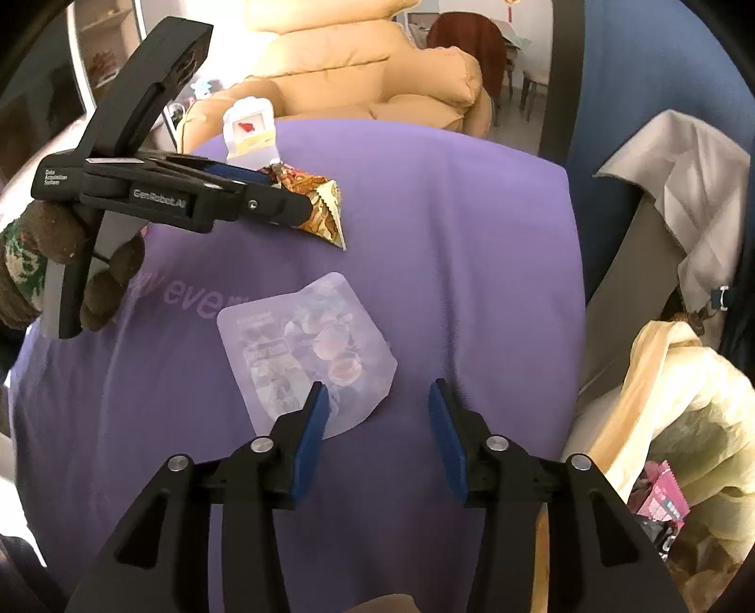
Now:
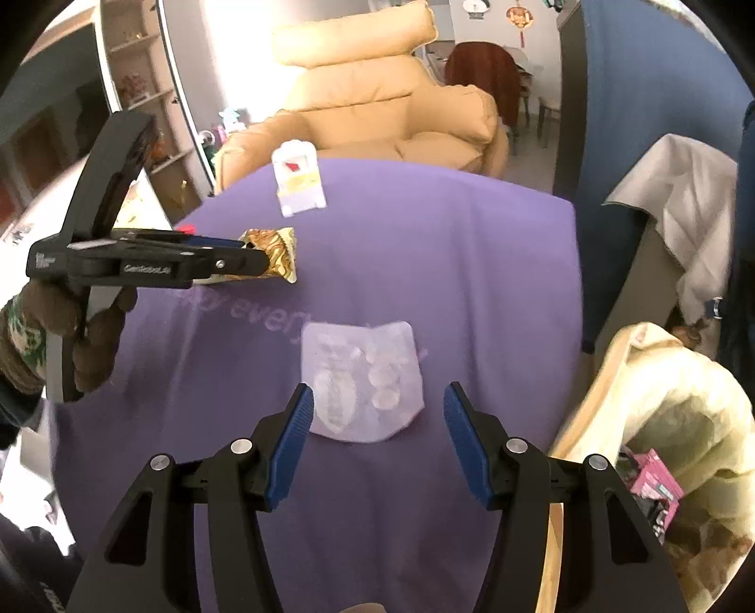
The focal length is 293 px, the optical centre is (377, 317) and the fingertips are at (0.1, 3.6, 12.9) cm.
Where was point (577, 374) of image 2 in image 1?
[580, 370]
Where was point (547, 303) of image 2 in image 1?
[541, 281]
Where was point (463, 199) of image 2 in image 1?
[442, 159]
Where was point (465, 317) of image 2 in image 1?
[442, 294]
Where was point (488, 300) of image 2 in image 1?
[469, 274]
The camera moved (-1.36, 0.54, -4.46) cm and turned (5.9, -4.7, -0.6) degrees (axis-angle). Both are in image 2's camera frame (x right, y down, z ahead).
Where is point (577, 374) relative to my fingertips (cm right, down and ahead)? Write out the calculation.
In image 1: (580, 370)
Lens distortion: noticeable, but triangulation still works here
Corrected for the turn = (580, 370) rotated by (-5.9, 4.7, 0.6) degrees = (623, 409)
Parallax in x = 623 − 577 = 46 px
Pixels from centre = 623 − 377 = 246 px
Depth = (focal length × move right − pixels from centre × move ahead) / parallax = (293 × (-1.36) − 246 × (-4.46)) / 46 = (-398.48 − (-1097.16)) / 46 = 698.68 / 46 = 15.2 cm
Right of the camera ≈ 12.8 cm
Down from the camera ≈ 3.7 cm
Offset = (right, down, depth) − fingertips = (12.8, 3.7, 15.2) − (0.1, 3.6, 12.9) = (12.7, 0.1, 2.3) cm
Would closing now pinch that exact spot? no
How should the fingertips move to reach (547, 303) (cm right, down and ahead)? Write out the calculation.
In image 1: (541, 281)
Lens distortion: too large to triangulate
Estimated depth ≈ 19.6 cm
Right of the camera ≈ 12.9 cm
Down from the camera ≈ -1.0 cm
Offset = (right, down, depth) − fingertips = (12.9, -1.0, 19.6) − (0.1, 3.6, 12.9) = (12.8, -4.6, 6.7) cm
Would closing now pinch that exact spot? no
